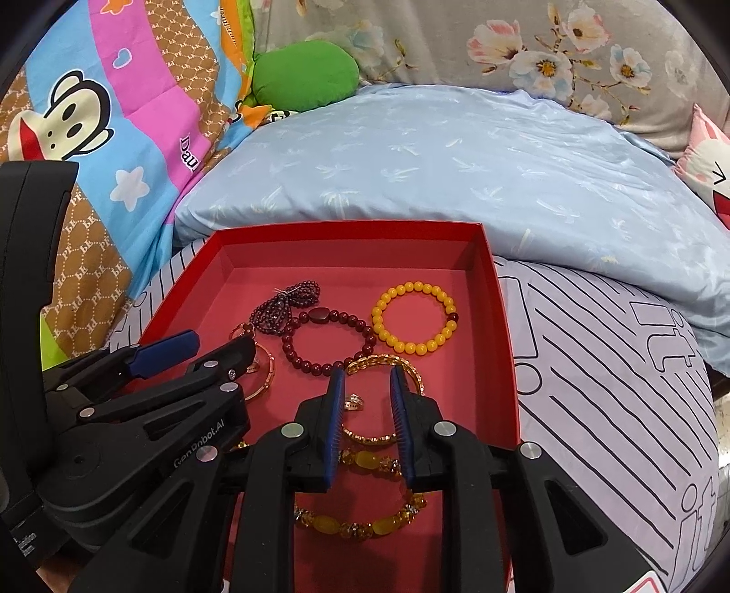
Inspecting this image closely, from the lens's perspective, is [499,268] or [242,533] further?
[499,268]

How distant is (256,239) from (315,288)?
0.075 meters

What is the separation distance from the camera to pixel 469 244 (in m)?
0.207

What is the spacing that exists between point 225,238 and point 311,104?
65.6 centimetres

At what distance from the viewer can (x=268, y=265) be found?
10.21 inches

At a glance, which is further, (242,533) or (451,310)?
(451,310)

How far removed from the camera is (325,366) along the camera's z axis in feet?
0.591

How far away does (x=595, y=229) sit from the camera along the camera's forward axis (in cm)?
20.6

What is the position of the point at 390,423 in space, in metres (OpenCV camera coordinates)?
(0.014, 0.068, 0.155)

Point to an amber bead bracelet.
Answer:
(360,497)

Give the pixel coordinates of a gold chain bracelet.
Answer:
(385,399)

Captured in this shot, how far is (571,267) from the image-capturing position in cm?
21.5

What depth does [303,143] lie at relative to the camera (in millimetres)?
404

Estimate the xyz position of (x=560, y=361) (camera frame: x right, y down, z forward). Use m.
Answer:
(0.135, 0.038, 0.162)

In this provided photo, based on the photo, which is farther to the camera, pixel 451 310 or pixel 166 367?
pixel 451 310

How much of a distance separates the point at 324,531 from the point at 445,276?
0.658 feet

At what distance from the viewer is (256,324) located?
0.213 meters

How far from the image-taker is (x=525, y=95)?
58.7 cm

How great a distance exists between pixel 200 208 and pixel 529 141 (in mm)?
525
